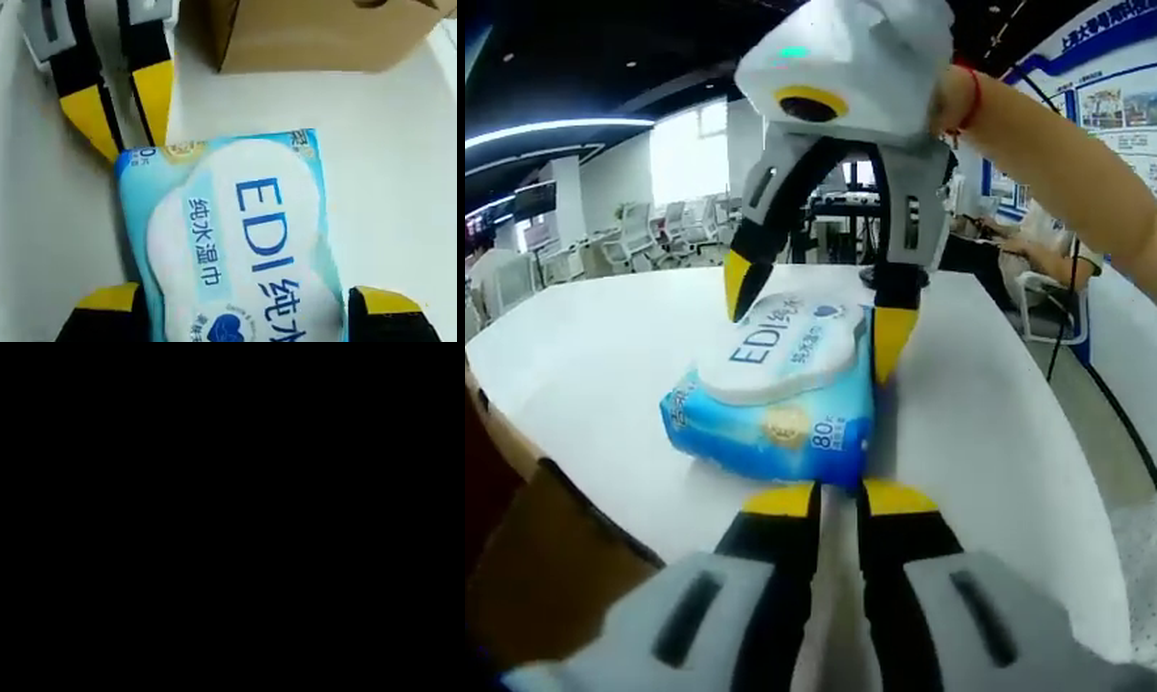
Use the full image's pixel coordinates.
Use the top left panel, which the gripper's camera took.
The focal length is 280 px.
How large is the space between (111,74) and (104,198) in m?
0.09

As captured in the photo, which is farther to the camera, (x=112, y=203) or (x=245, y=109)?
(x=245, y=109)

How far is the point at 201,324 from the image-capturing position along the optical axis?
0.10 m

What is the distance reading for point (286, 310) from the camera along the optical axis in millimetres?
100

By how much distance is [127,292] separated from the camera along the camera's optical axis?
9.6 cm

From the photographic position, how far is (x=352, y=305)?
0.318ft

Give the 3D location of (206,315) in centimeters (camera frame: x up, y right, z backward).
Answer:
(-5.7, -0.9, -9.8)

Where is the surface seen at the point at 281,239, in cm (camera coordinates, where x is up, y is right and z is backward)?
(-2.7, 2.1, -10.7)

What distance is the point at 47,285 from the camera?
136 mm

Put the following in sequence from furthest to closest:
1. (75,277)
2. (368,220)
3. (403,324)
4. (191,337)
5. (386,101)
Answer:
(386,101)
(368,220)
(75,277)
(191,337)
(403,324)

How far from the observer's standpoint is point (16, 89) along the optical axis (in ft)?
0.53

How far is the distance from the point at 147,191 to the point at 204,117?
8.2cm

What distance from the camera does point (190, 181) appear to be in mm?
111

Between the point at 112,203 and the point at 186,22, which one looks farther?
the point at 186,22

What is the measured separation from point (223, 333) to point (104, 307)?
47 millimetres

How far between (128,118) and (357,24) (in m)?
0.16

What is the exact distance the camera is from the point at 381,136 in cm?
19.8

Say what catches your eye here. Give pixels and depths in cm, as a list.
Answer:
- wet wipes pack [236,271]: 10.2 cm
